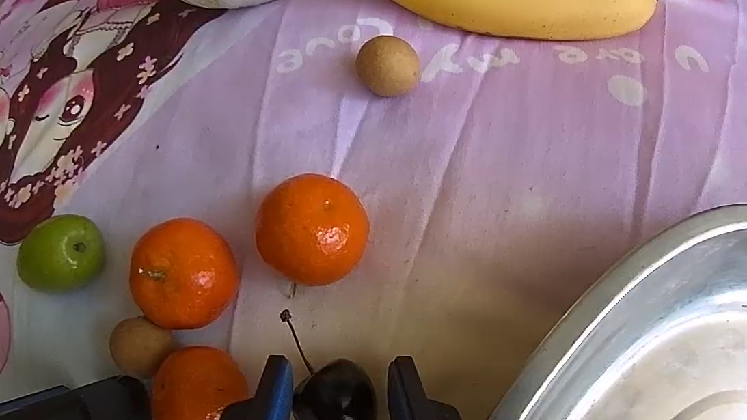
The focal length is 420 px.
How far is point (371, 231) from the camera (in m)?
0.147
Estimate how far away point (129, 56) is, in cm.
21.3
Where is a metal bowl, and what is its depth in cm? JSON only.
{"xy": [629, 372], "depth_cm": 11.0}
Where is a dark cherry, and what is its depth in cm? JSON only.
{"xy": [333, 400], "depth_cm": 11.7}
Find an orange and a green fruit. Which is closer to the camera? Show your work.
Orange: at (310, 224), depth ≈ 12.6 cm
Green fruit: at (59, 255), depth ≈ 15.3 cm
Comparison: 12.6 < 15.3
Answer: orange
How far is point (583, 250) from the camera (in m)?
0.125
